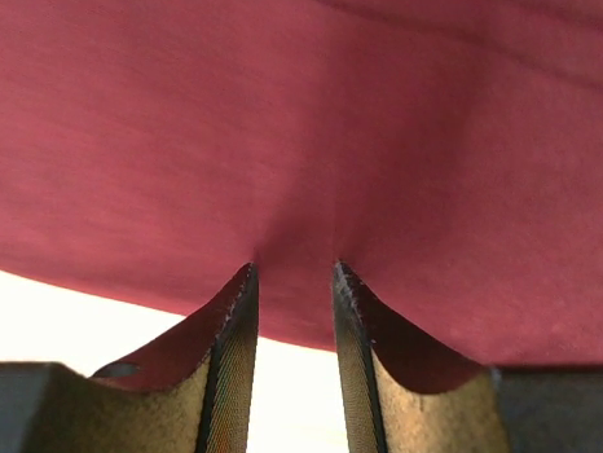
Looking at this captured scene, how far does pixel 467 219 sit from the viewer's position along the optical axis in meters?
0.131

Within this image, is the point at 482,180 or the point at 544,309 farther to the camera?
the point at 544,309

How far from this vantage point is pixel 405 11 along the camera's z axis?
0.099 metres

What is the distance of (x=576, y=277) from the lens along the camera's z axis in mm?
138

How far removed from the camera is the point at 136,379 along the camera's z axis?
7.0cm

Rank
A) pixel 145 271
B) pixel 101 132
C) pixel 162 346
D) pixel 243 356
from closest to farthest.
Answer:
pixel 162 346 < pixel 243 356 < pixel 101 132 < pixel 145 271

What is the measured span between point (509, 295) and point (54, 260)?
14.8 centimetres

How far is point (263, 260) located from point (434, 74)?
0.247 ft

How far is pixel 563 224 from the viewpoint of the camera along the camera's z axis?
5.01 inches

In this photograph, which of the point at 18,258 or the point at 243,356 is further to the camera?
the point at 18,258

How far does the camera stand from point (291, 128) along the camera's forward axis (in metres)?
0.122

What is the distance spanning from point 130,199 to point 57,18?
0.053 m

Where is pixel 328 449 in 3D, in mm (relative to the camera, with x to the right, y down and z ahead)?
(12, 98, 223)

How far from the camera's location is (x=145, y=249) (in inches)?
6.29

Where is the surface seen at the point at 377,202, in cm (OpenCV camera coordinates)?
(2.0, -0.6, 13.2)

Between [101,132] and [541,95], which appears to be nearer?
[541,95]

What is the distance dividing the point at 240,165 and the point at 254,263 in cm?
3.6

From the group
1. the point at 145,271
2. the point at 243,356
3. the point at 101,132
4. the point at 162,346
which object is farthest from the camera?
the point at 145,271

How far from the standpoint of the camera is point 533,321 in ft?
0.497

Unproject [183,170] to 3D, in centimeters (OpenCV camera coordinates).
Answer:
(-3.2, -1.5, 13.6)

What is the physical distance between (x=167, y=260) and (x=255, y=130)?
0.197ft

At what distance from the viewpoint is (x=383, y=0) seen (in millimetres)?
99

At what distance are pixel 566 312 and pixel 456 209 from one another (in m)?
0.051
